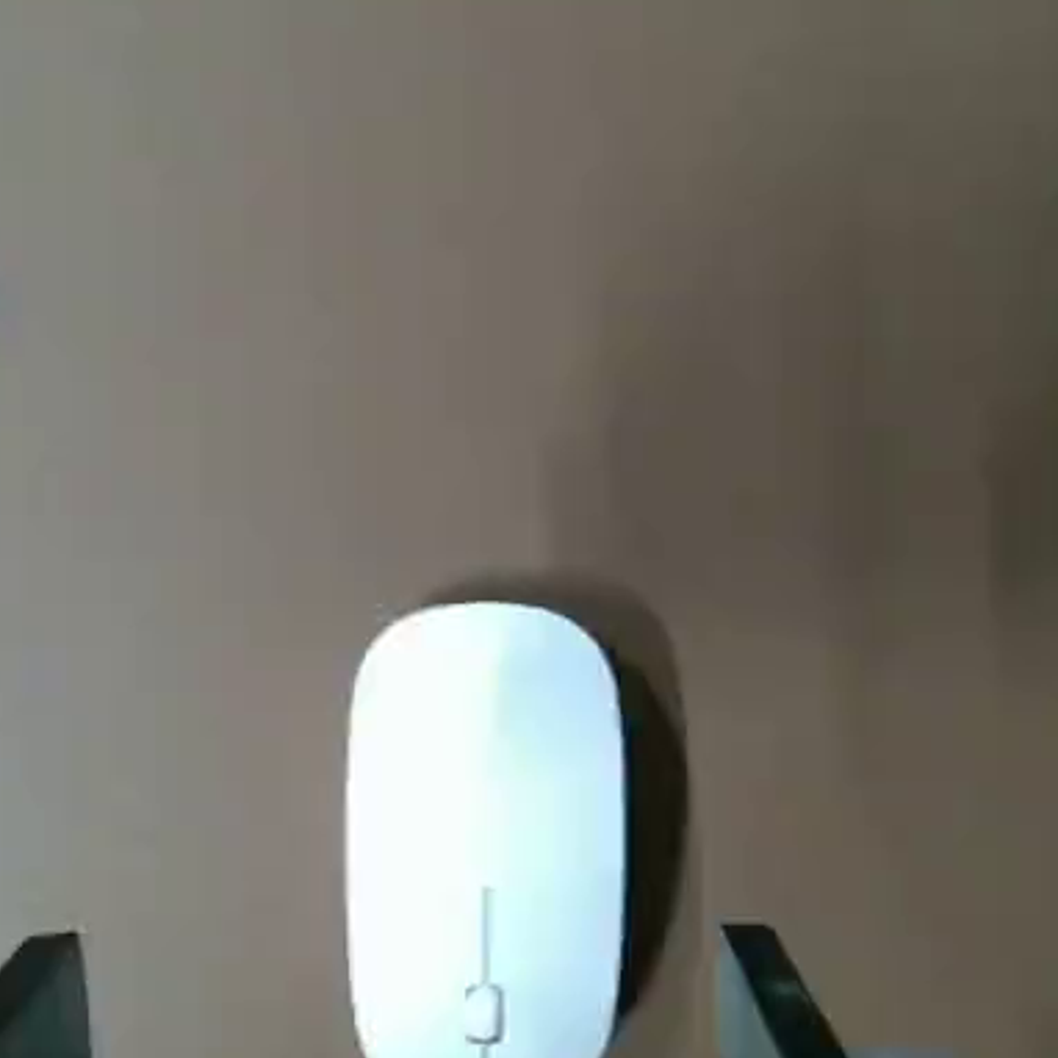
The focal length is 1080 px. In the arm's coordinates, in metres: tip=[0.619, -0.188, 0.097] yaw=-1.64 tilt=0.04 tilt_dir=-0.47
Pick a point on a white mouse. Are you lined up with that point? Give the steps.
White mouse: at (486, 740)
Going straight down, the gripper lands at: (423, 801)
Error right in the image ≈ 0.013 m
Error up in the image ≈ 0.013 m
Image right, in the arm's axes = (cos(yaw), sin(yaw)) = (cos(-1.64), sin(-1.64)) = (-0.069, -0.998)
Image up, in the arm's axes = (-sin(yaw), cos(yaw)) = (0.998, -0.069)
Move = error right × image right + error up × image up = 0.013 × (-0.069, -0.998) + 0.013 × (0.998, -0.069) = (0.012, -0.014) m
Target = tip + move = (0.619, -0.188) + (0.012, -0.014) = (0.631, -0.202) m
Distance to move = √(0.012² + (-0.014)²) = 0.018 m
Lined up (within 0.02 m)? 0.018 < 0.02, so yes
